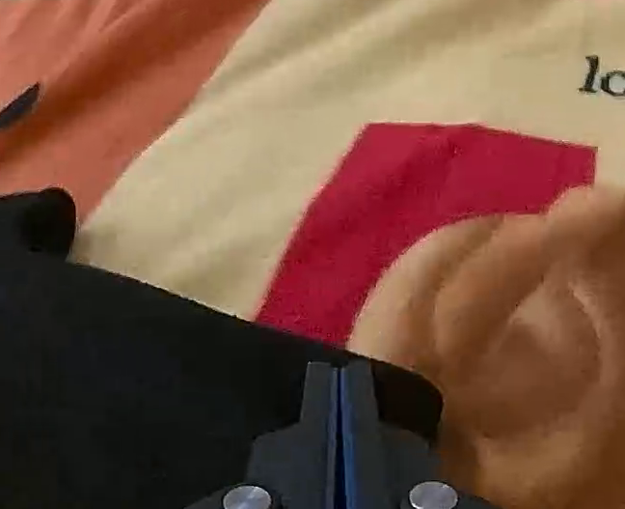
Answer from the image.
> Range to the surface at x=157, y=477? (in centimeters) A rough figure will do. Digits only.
12
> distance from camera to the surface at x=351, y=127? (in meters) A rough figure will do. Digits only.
0.21
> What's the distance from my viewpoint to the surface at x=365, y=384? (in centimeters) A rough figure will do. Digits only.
11
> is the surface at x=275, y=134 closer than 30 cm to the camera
Yes.
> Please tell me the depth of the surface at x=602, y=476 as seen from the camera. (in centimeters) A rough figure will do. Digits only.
12
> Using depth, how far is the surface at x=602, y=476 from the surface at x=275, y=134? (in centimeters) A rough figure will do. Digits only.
16
